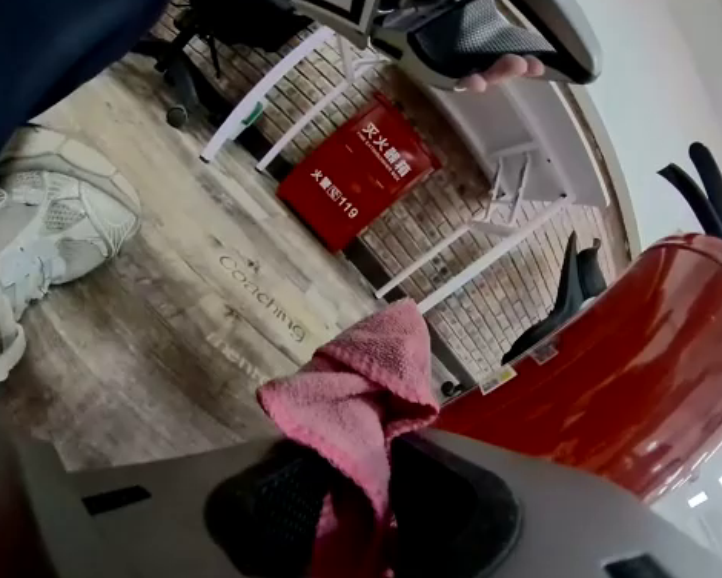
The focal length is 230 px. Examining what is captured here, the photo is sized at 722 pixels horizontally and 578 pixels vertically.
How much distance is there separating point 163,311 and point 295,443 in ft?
0.807

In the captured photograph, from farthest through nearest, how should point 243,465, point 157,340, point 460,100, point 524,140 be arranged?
point 460,100
point 524,140
point 157,340
point 243,465

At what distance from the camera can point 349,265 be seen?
1.005 m

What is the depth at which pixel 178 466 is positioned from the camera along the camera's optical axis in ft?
0.170

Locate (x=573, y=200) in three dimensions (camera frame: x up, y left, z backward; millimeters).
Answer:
(257, -586, -489)

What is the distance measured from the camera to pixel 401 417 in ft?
0.300

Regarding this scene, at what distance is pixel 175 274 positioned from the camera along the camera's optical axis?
10.42 inches

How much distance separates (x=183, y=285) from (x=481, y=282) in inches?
46.06

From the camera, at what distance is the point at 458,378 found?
1.303 m

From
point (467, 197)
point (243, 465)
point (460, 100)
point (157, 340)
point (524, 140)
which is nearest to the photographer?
point (243, 465)

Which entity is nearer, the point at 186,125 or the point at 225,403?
the point at 225,403

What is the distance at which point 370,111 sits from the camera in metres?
0.702

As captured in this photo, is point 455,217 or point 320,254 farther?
point 455,217

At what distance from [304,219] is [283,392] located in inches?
32.94

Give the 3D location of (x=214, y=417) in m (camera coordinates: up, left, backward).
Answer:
(-0.126, 0.148, -0.192)

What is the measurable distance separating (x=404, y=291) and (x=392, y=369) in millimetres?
1058

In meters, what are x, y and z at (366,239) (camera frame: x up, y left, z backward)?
(0.227, -0.023, -1.044)

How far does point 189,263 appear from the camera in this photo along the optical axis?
11.72 inches

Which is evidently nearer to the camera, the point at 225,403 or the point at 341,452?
the point at 341,452

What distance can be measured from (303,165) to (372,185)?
0.840 feet

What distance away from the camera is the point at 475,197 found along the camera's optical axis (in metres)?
0.954

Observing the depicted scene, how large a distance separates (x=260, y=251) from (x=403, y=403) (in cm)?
47.5

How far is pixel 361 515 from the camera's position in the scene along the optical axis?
0.251ft
